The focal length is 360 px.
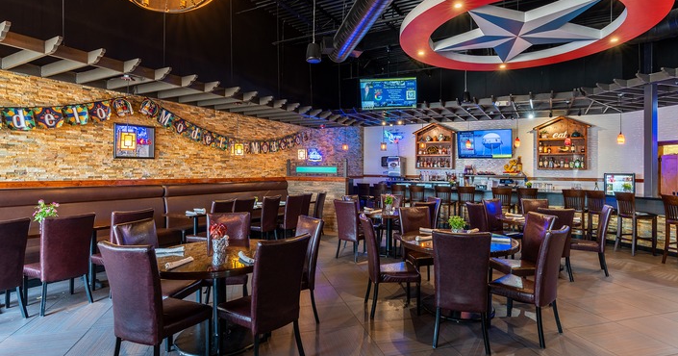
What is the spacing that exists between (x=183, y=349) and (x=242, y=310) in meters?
0.84

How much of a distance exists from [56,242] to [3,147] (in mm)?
2888

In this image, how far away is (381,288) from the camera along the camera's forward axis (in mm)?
4727

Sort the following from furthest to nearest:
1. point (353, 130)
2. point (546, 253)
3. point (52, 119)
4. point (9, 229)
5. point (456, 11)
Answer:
point (353, 130) → point (52, 119) → point (456, 11) → point (9, 229) → point (546, 253)

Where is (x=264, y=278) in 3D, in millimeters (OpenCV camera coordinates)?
(-515, 706, 2575)

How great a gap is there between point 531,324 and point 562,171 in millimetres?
8931

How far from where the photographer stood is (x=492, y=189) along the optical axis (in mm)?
7914

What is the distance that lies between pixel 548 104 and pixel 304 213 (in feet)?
22.3

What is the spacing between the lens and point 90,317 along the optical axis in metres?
3.88

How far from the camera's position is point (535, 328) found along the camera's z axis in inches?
135

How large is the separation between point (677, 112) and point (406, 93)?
7051mm

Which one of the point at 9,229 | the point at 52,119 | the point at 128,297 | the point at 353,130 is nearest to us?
the point at 128,297

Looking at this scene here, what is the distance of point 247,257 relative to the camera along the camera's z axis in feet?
9.88

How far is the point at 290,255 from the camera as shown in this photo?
8.87 feet

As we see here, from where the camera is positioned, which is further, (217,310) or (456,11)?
(456,11)

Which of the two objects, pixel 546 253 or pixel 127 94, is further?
pixel 127 94

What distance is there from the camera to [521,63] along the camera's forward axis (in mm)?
6640

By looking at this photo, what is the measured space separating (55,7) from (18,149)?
226 cm

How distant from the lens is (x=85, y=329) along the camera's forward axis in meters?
3.58

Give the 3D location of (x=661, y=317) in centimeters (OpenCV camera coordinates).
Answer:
(332, 144, 360)

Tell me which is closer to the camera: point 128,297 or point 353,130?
point 128,297

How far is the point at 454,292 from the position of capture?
3006 mm

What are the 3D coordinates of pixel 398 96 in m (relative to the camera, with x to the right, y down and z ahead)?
(1.58, -2.13, 9.52)
